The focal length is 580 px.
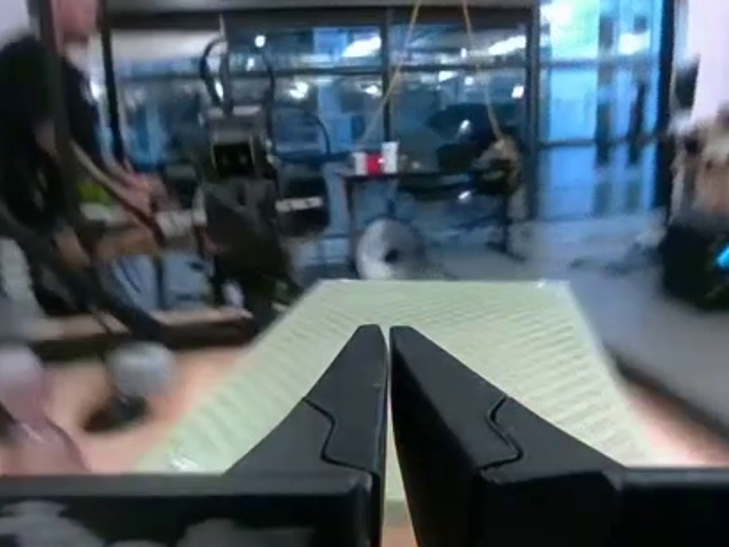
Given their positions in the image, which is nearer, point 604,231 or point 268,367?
point 268,367

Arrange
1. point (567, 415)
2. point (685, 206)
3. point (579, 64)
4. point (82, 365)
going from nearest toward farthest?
point (567, 415) < point (82, 365) < point (685, 206) < point (579, 64)

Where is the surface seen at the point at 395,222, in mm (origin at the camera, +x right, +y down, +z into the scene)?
(202, -343, 3868)

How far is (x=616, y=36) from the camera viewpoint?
4044mm

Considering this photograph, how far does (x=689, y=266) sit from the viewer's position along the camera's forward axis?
3.321 m

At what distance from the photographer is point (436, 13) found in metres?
3.844

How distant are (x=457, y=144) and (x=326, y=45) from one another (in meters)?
1.120

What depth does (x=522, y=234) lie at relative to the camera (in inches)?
169.39

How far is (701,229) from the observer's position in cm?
320.5

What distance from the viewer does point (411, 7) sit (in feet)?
12.479

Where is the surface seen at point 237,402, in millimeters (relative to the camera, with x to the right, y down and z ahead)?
(-65, 66, 297)

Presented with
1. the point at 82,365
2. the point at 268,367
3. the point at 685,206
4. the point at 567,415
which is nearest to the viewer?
the point at 567,415

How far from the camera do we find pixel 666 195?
162.43 inches

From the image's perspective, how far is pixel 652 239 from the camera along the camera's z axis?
4.305 meters

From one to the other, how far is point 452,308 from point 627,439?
0.199 metres

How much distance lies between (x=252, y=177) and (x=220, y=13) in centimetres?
343.1

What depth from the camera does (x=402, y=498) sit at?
220 mm

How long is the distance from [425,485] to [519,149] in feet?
14.161

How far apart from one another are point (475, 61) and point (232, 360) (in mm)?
3725

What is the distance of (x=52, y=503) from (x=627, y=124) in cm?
470.9

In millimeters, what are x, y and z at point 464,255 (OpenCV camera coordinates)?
(716, -130, 4207)

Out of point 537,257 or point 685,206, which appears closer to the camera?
point 685,206

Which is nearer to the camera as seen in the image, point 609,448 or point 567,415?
point 609,448
